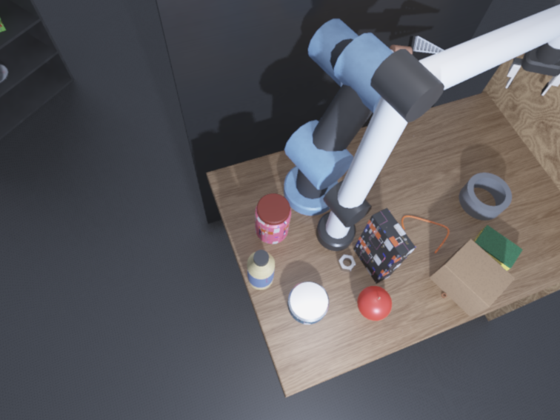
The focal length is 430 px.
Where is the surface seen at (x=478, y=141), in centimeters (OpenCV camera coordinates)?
(52.3, -18.1, 113.8)

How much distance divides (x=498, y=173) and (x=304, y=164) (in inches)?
21.78

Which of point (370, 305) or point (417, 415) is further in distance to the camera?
point (417, 415)

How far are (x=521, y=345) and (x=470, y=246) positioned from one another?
84.9 cm

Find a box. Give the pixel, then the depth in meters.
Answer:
(472,278), 0.876 meters

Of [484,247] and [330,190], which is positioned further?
[484,247]

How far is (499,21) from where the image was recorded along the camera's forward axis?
2251mm

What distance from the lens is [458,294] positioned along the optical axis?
0.91 meters

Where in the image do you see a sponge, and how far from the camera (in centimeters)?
[498, 247], 97.2 centimeters

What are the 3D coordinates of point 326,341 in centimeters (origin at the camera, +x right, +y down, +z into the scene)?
(9.5, 26.8, 89.1)

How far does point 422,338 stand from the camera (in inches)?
35.59

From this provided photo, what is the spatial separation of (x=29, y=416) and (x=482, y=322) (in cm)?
152.0

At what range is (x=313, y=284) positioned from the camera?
907 millimetres

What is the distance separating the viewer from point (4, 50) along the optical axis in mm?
1762

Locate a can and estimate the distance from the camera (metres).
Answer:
(308, 302), 0.889 metres

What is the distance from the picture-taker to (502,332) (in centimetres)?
153.0

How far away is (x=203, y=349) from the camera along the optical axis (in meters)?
1.45

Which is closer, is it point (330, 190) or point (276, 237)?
point (330, 190)

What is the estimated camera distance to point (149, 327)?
147.7cm

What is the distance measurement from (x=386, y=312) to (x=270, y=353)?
9.70 inches
